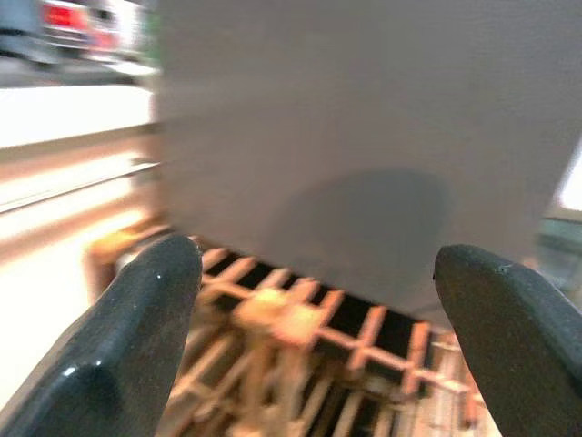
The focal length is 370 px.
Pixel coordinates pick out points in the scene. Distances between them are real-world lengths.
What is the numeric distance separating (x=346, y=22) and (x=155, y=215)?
302 mm

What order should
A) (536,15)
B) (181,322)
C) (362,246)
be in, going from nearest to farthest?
1. (181,322)
2. (536,15)
3. (362,246)

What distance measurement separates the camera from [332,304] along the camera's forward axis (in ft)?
1.257

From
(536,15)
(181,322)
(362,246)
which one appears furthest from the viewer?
(362,246)

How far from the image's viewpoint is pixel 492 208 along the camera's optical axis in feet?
0.958

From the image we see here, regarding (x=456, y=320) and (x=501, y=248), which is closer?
(x=456, y=320)

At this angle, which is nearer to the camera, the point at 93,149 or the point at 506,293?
the point at 506,293

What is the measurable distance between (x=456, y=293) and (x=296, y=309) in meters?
0.246

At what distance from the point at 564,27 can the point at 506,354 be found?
258mm

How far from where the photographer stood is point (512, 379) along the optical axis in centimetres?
6.9

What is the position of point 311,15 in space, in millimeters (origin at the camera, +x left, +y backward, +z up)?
(-15, -299, 167)

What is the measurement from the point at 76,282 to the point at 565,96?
52.2 cm

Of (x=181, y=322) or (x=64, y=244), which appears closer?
(x=181, y=322)

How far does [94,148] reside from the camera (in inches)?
16.89

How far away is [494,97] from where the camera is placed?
26.4cm

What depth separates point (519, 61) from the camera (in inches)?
9.86

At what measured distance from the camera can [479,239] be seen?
0.305m

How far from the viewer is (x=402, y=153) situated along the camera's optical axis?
306 millimetres

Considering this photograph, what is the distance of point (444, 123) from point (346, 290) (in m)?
0.187

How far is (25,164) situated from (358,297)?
35.6 cm

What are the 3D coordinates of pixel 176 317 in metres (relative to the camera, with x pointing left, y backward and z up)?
(0.025, -0.080, -0.021)

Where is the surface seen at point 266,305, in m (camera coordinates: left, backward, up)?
(0.023, -0.329, -0.074)

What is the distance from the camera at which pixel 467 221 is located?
11.96 inches
